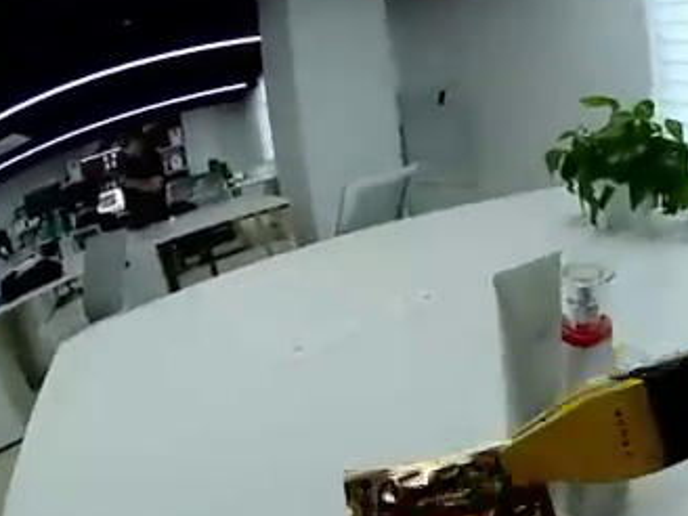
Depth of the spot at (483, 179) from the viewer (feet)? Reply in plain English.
Depth: 10.7 feet.
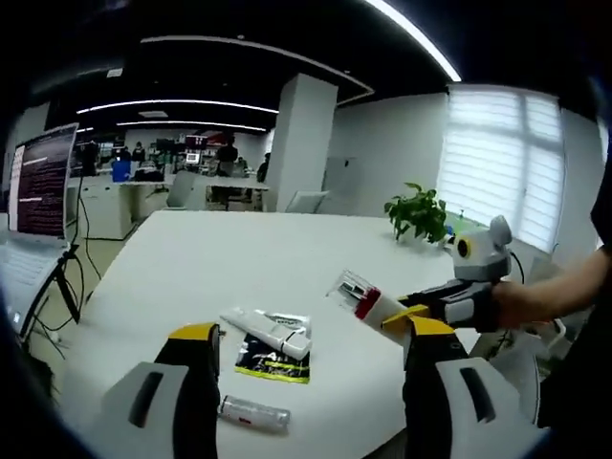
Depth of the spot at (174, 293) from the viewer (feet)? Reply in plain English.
Depth: 1.2 feet.
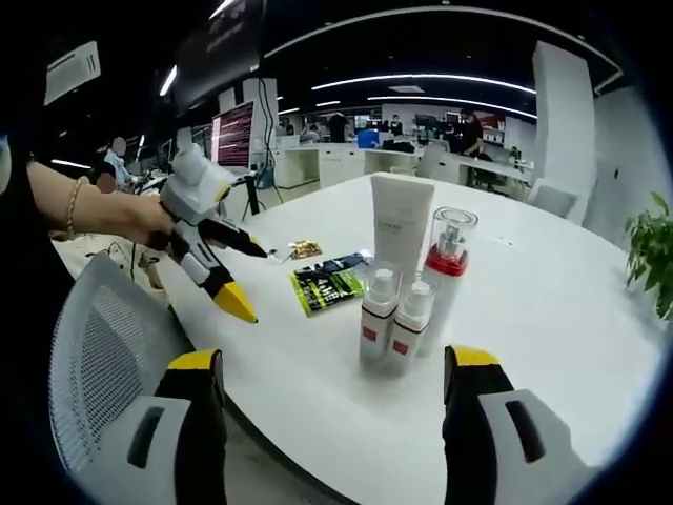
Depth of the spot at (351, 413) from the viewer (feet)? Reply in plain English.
Depth: 0.6 feet.
